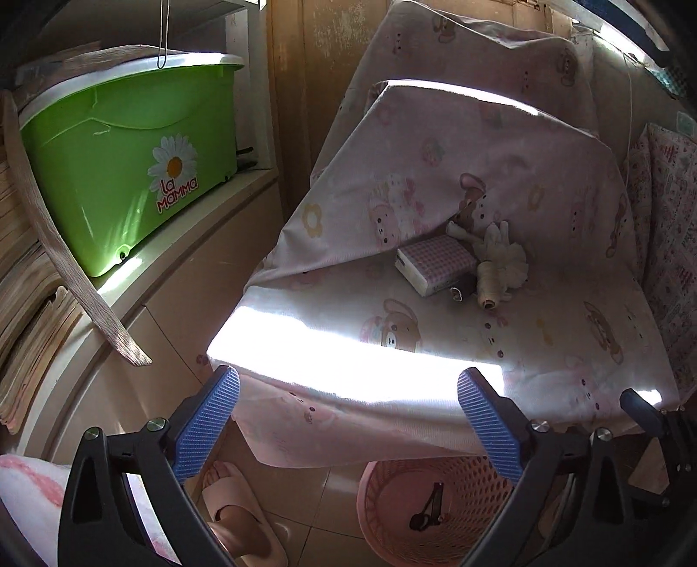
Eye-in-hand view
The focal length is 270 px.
<question>Pixel (373, 287) vs pixel (394, 388), which is nearer the lens?</question>
<answer>pixel (394, 388)</answer>
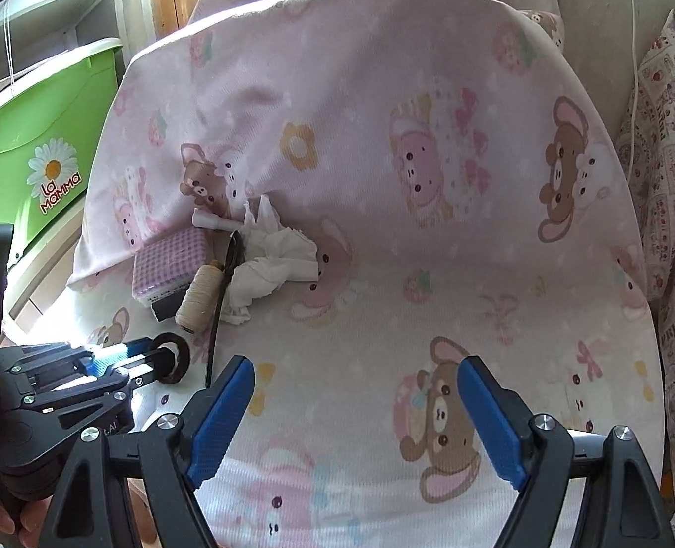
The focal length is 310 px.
<question>Pixel (244, 60) vs pixel (152, 81), which is nearer the lens?</question>
<answer>pixel (244, 60)</answer>
